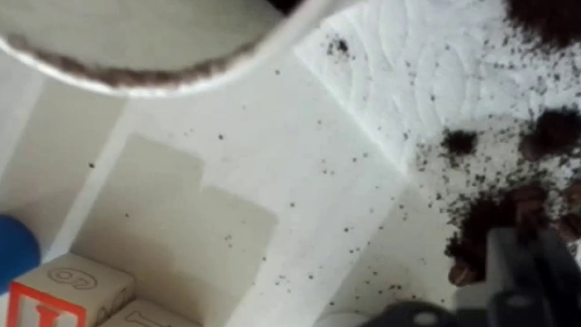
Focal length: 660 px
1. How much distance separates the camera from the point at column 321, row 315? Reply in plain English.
I'd estimate 245 mm.
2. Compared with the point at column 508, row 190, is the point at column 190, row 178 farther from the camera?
yes
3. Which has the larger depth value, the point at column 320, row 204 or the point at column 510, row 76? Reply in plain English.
The point at column 320, row 204 sits farther back.
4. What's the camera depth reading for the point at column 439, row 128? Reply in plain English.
213 mm from the camera.
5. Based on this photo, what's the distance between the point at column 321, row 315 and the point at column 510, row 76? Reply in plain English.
About 111 mm.
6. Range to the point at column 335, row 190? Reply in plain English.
About 232 mm from the camera.
